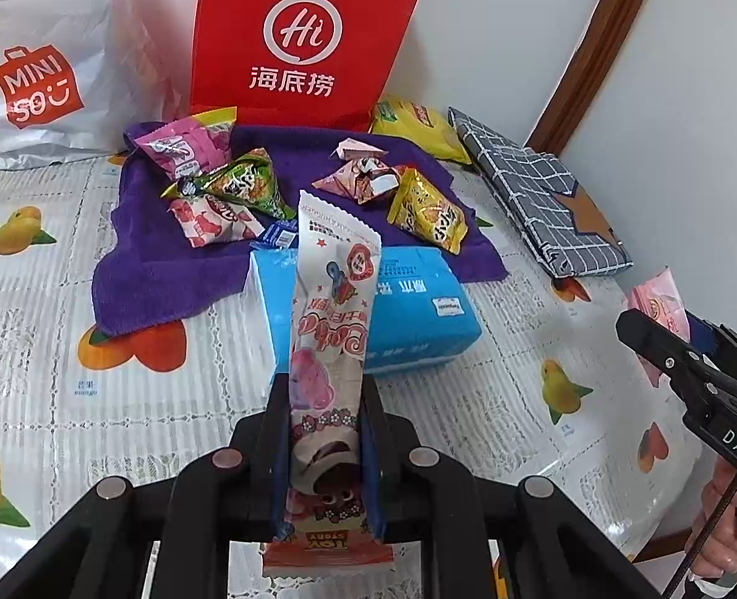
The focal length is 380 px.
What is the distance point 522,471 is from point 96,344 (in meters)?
0.337

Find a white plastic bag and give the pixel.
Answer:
(20, 45)

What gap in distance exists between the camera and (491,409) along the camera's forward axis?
0.302 m

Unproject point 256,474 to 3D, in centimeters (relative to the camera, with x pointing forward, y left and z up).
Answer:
(7.0, 2.2, -3.6)

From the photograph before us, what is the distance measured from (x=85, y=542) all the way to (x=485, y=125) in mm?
788

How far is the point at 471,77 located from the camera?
567 mm

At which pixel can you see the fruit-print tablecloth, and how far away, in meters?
[20,329], 0.194 meters

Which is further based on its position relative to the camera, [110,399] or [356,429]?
[110,399]

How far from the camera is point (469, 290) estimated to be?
38.2 cm

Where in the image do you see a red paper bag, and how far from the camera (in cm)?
(305, 26), 32.0 cm

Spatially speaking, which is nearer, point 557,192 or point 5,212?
point 5,212

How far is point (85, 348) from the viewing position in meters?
0.212

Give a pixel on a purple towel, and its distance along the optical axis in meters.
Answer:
(156,267), 0.232 meters

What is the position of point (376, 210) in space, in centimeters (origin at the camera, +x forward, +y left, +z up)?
(40.4, -0.9, 9.6)

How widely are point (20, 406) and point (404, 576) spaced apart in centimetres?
27.7

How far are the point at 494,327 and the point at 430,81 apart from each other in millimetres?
432

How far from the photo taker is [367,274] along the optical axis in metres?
0.113

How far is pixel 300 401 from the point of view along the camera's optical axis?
9.7 centimetres

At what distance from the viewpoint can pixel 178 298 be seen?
9.70 inches

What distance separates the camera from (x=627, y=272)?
1.952ft

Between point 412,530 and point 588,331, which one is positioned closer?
point 412,530

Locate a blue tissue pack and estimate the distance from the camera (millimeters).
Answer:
(416, 317), 255 millimeters
